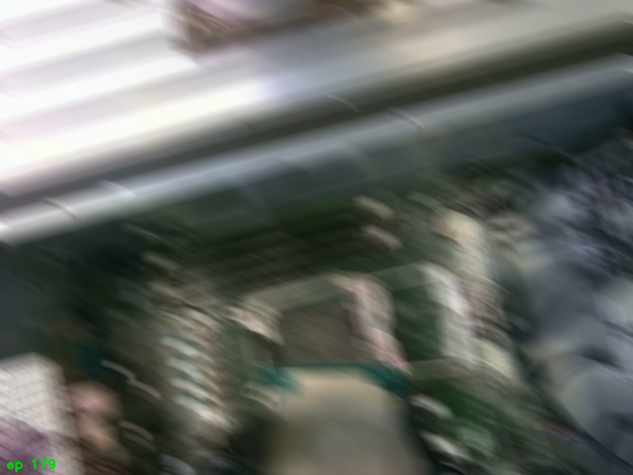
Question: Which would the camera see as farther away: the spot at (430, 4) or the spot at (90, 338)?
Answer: The spot at (430, 4)

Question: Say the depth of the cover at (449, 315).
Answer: About 31.9 centimetres

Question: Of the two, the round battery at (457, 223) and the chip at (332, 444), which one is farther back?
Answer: The round battery

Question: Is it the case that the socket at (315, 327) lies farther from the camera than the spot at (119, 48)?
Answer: No

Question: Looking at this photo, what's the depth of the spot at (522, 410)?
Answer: About 31.2 centimetres

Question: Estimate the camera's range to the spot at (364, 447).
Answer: About 15.4 centimetres

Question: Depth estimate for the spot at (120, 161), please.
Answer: About 17.9 centimetres

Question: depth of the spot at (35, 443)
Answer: About 24.4 centimetres

